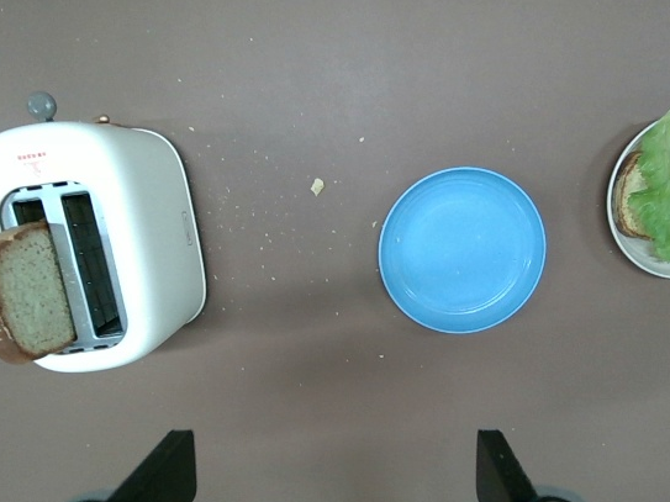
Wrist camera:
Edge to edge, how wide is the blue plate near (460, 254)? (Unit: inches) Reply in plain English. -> Side to side, the width of the blue plate near (460, 254) is about 7.8 in.
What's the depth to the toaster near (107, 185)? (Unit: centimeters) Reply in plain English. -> The toaster near (107, 185) appears at a camera distance of 40.2 cm.
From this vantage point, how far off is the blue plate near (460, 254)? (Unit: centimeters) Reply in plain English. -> The blue plate near (460, 254) appears at a camera distance of 58.0 cm.
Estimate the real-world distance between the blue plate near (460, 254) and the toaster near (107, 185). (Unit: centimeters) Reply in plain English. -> As the crow flies, the blue plate near (460, 254) to the toaster near (107, 185) is 38.1 cm.
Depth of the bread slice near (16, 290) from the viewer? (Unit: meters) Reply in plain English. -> Measured from the camera, the bread slice near (16, 290) is 0.366 m away.
